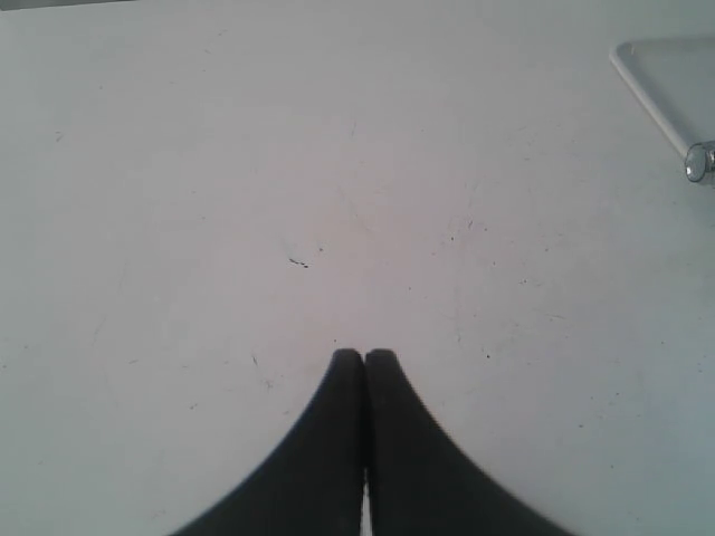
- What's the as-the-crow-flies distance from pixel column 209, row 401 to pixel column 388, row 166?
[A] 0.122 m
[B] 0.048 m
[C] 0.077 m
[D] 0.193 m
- D
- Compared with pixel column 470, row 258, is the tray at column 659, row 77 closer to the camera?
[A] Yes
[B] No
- B
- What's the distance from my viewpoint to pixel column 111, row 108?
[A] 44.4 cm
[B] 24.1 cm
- A
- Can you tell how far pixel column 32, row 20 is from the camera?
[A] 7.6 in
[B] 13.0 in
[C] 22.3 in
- C
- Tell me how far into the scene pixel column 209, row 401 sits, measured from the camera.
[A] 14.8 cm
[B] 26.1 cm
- B
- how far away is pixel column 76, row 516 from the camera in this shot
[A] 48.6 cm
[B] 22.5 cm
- B
